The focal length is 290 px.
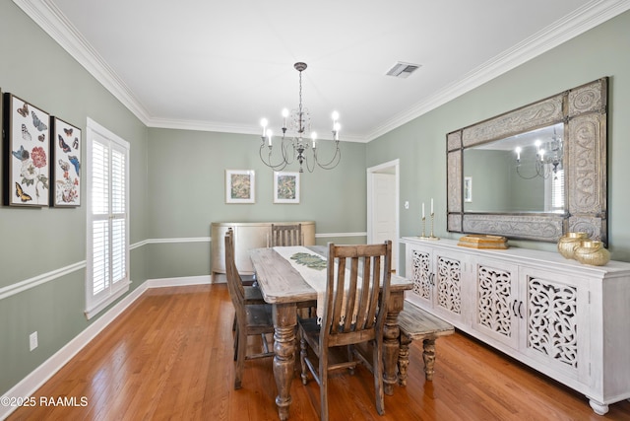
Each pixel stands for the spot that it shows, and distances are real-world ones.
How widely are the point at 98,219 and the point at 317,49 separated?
2758 millimetres

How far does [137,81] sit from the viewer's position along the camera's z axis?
129 inches

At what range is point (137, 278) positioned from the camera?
13.6 ft

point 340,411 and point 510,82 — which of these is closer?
point 340,411

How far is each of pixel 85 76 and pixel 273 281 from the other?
104 inches

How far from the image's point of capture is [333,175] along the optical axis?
5539 mm

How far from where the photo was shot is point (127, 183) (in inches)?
148

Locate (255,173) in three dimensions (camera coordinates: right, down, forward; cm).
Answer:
(-105, -66, 508)

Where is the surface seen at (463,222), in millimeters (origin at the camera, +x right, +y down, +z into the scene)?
(1694, 135, 3309)

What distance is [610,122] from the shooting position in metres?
2.04

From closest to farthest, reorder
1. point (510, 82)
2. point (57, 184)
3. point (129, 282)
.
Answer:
point (57, 184) < point (510, 82) < point (129, 282)

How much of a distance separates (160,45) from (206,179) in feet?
8.31

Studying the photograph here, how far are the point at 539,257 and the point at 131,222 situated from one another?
4534mm

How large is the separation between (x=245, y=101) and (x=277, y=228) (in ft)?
5.74

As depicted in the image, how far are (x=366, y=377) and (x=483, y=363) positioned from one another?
1.02 m

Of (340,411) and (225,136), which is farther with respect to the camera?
(225,136)

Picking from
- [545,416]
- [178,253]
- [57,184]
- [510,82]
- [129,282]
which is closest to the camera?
[545,416]

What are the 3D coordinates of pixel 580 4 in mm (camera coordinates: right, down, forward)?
(1882, -1459, 2053)

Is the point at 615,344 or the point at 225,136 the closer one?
the point at 615,344

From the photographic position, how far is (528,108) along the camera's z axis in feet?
8.51

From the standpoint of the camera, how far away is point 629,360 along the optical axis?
1.83 metres

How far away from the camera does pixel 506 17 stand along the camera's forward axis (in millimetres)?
2191

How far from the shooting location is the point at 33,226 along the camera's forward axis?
80.0 inches
